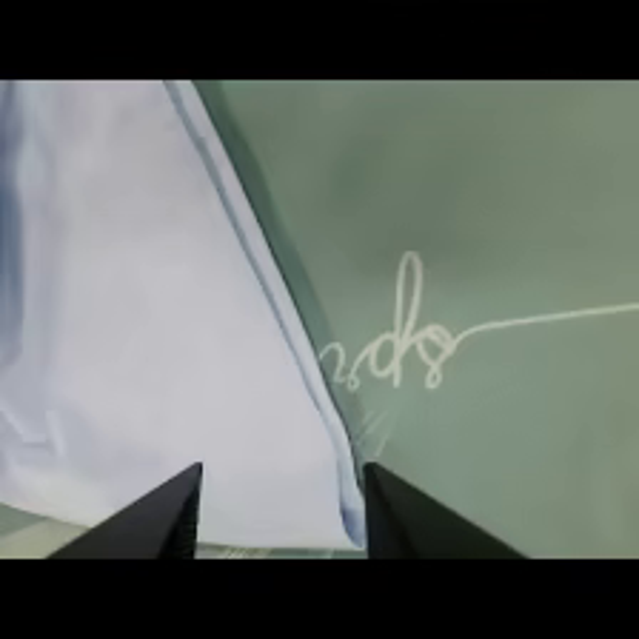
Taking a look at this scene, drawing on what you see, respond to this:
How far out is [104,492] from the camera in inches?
13.69

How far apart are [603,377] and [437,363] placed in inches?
1.93

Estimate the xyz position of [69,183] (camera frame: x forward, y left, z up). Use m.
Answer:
(0.265, 0.084, 0.069)

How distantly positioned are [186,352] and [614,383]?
0.157 metres

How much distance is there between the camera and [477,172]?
18.5 cm

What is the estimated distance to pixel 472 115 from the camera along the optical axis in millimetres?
179

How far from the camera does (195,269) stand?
0.821 feet

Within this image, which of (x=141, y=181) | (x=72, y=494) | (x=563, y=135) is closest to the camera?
(x=563, y=135)

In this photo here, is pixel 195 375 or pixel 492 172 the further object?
pixel 195 375

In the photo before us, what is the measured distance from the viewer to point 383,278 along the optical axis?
0.213 meters

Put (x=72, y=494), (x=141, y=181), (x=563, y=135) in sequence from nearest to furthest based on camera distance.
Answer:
(x=563, y=135) → (x=141, y=181) → (x=72, y=494)

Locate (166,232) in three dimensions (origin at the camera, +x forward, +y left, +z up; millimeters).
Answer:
(249, 42, 47)

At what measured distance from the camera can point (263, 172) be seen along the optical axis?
0.218 metres

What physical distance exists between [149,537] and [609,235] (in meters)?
0.140

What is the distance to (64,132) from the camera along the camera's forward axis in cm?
25.5

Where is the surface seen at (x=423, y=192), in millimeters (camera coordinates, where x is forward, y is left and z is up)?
(194, -43, 48)

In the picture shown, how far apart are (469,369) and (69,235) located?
0.173 m

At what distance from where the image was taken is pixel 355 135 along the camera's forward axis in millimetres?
198

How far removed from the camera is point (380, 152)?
196 mm

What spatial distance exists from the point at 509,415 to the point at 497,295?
1.61 inches

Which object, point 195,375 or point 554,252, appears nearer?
point 554,252

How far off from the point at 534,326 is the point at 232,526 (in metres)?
0.165
